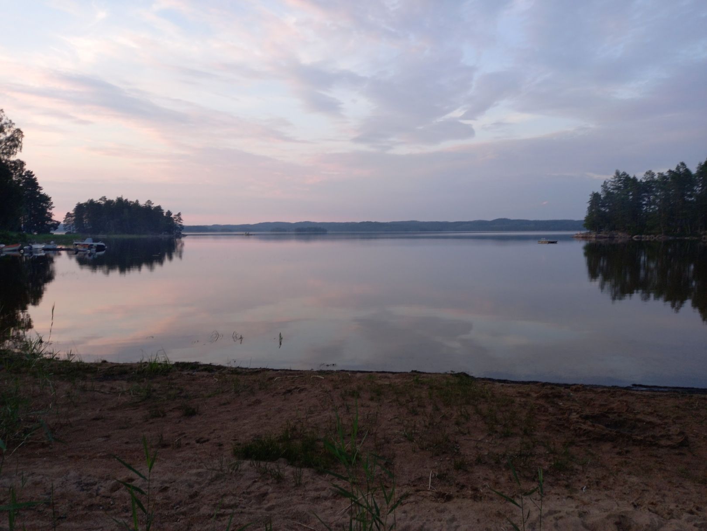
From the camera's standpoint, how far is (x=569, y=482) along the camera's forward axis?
15.1ft

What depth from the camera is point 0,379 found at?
7.61 m

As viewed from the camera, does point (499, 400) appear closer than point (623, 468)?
No

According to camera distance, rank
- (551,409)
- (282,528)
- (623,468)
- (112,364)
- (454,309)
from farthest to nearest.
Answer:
(454,309)
(112,364)
(551,409)
(623,468)
(282,528)

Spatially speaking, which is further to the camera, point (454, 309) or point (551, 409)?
point (454, 309)

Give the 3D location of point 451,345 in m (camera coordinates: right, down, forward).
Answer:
(2.53, 2.08, 11.65)

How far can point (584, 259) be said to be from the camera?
40500 millimetres

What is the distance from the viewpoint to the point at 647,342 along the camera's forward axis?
11812mm

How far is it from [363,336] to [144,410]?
698 centimetres

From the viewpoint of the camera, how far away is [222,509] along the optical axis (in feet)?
12.9

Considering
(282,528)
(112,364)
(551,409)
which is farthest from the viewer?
(112,364)

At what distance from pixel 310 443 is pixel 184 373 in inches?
179

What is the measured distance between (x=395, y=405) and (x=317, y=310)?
1016 cm

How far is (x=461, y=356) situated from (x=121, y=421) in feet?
24.1

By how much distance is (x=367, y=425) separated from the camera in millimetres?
5957

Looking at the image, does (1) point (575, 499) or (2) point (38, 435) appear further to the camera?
(2) point (38, 435)

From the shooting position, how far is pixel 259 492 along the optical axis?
4.24 metres

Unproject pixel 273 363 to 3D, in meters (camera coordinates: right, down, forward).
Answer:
(-1.83, 2.24, 10.30)

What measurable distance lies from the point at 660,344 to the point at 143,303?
58.4 ft

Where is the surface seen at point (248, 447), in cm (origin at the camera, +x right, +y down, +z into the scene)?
(-119, 206, 510)

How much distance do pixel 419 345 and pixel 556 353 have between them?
332 cm

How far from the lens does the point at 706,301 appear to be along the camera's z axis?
17.4 meters

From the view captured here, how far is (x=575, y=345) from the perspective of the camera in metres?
11.6
